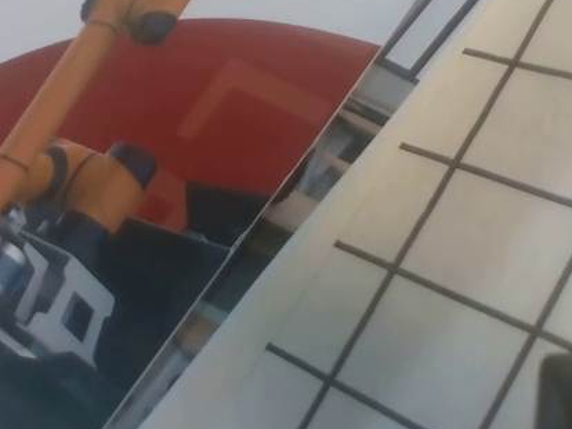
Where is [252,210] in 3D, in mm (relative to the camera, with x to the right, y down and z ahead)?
(-10, -1, 241)

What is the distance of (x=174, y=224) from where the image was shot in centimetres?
25.0

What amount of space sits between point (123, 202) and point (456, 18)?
0.375 feet

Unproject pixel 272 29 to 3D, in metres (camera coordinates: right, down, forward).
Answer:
(-0.004, -0.059, 0.268)

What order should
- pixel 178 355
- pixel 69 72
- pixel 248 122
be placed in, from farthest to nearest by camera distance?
1. pixel 69 72
2. pixel 248 122
3. pixel 178 355

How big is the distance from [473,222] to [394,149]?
0.040 metres

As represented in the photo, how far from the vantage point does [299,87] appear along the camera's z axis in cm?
25.3

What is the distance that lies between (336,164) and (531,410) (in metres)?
0.086

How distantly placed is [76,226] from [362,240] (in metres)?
0.090

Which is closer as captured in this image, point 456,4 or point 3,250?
point 456,4

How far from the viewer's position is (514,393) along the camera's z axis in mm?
225

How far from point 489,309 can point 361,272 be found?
0.141 feet

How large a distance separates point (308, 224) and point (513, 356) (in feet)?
0.224

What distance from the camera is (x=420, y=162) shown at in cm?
27.1

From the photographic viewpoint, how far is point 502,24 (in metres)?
0.282

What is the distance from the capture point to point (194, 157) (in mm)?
258

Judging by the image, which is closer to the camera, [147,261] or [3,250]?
[147,261]

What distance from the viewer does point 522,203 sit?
250 millimetres

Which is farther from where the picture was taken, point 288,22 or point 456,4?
point 288,22

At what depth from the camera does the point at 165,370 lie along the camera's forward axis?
0.230 meters

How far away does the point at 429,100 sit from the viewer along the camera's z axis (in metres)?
0.281

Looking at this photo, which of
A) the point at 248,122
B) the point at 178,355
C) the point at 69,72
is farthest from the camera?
the point at 69,72

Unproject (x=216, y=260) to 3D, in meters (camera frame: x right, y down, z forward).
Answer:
(-0.020, 0.013, 0.238)
